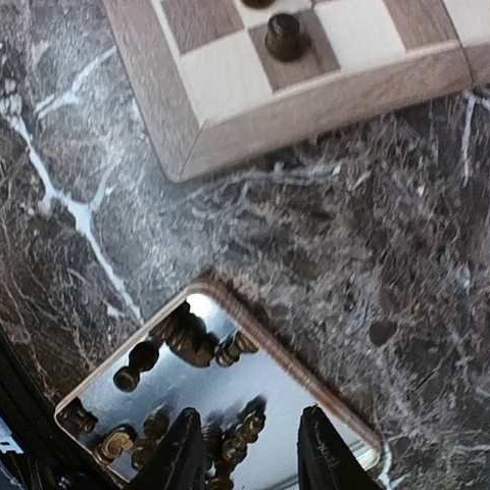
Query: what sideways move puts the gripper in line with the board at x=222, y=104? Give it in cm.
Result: 1.2 to the left
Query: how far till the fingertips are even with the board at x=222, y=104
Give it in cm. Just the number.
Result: 8.4
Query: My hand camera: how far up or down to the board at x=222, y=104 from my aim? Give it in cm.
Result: 8.1 up
